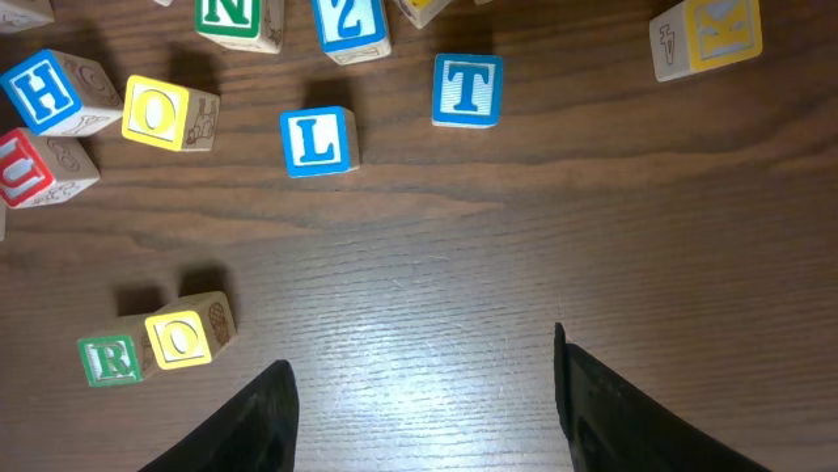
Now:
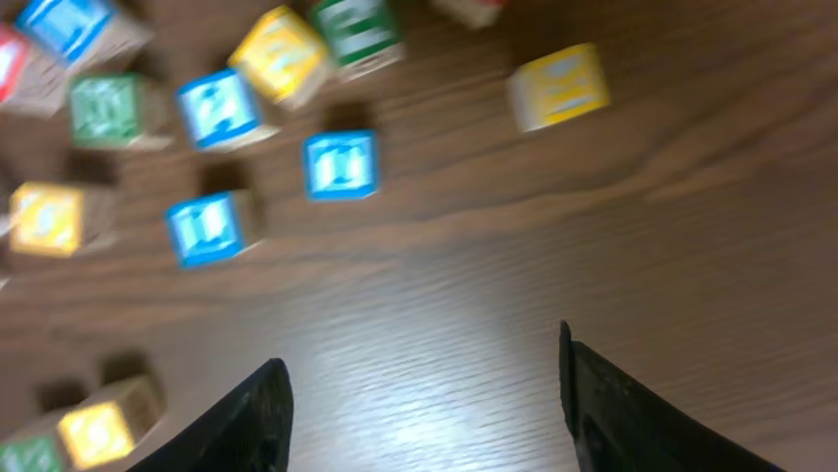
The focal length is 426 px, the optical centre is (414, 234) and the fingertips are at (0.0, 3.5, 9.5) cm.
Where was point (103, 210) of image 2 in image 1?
[204, 115]
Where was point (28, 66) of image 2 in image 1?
out of view
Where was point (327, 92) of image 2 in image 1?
[454, 14]
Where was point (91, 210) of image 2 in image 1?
[193, 113]
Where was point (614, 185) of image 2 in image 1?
[740, 150]
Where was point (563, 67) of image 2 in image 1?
[722, 8]
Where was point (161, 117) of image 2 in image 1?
[276, 20]
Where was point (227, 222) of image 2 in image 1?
[336, 137]
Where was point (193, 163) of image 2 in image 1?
[300, 75]
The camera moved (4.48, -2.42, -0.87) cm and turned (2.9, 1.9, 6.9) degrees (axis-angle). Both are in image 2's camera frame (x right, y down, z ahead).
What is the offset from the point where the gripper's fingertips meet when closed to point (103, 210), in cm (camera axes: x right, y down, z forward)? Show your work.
Match in image 1: (204, 115)
Lens distortion: small
With the camera's turn undone = (204, 115) rotated by (-2.9, -1.9, -6.9) degrees = (177, 163)
Shift in x = 177 − 103 = 74 px
Pixels from centre = 177 − 414 = -237 px
Depth = (focal length × move right − pixels from centre × move ahead) ÷ shift = (426 × 4.48 − (-237) × (-0.87)) ÷ 74 = (1908.48 − 206.19) ÷ 74 = 1702.29 ÷ 74 = 23.0 cm
Right of the camera ≈ -17.0 cm
Down from the camera ≈ -1.3 cm
Offset = (right, down, depth) − fingertips = (-17.0, -1.3, 23.0) − (0.0, 3.5, 9.5) = (-17.0, -4.8, 13.5) cm
Would closing now pinch that exact spot? no
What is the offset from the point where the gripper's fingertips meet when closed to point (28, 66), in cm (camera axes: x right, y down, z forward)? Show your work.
Match in image 1: out of view, so can't triangulate
Depth ≈ 19.7 cm
Right of the camera ≈ -18.1 cm
Down from the camera ≈ -7.8 cm
Offset = (right, down, depth) − fingertips = (-18.1, -7.8, 19.7) − (0.0, 3.5, 9.5) = (-18.1, -11.3, 10.2) cm
Would closing now pinch that exact spot? no
